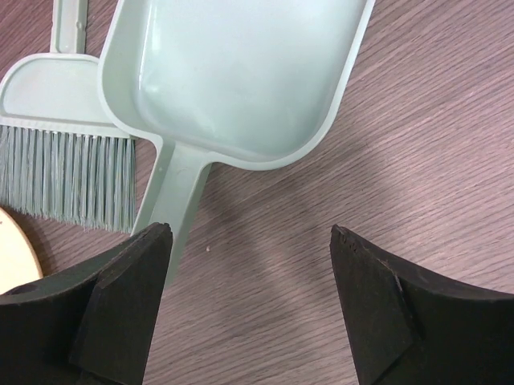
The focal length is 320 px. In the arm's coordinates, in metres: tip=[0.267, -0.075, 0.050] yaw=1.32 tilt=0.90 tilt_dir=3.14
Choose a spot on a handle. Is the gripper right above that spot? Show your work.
Handle: pixel (70, 12)
Where the gripper would land: (269, 224)
Gap right in the picture ≈ -0.138 m
Gap up in the picture ≈ 0.143 m
Picture right, in the arm's axes = (cos(yaw), sin(yaw)) = (cos(1.32), sin(1.32)) = (0.248, 0.969)
Picture up, in the arm's axes = (-sin(yaw), cos(yaw)) = (-0.969, 0.248)
Move = gap right × picture right + gap up × picture up = -0.138 × (0.248, 0.969) + 0.143 × (-0.969, 0.248) = (-0.173, -0.098) m
Goal = tip + move = (0.267, -0.075) + (-0.173, -0.098) = (0.094, -0.173) m
Distance to move = √((-0.173)² + (-0.098)²) = 0.199 m
Lined up (within 0.02 m)? 0.199 ≥ 0.02, so no
